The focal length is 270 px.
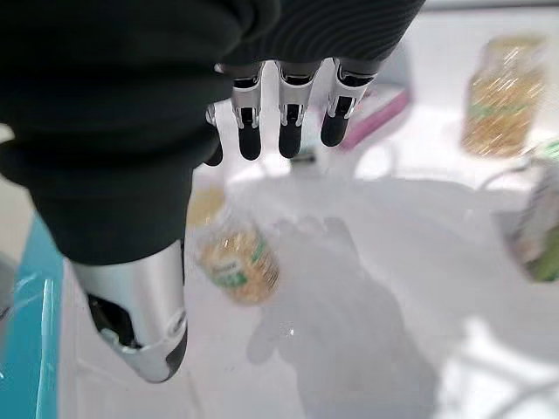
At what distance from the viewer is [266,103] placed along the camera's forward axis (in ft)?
1.07

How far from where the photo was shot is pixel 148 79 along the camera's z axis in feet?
0.15

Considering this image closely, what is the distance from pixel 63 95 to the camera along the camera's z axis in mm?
41

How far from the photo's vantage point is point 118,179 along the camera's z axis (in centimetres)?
5.0

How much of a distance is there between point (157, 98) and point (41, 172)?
0.02m

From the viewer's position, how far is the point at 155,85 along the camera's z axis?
0.05 meters

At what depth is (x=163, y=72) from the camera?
46 mm

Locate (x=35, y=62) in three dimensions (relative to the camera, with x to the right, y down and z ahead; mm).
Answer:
(-36, -22, 40)

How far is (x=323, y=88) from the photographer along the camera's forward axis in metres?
0.35

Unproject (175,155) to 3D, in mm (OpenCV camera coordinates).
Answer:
(-20, -11, 54)

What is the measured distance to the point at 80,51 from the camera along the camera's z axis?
0.04m
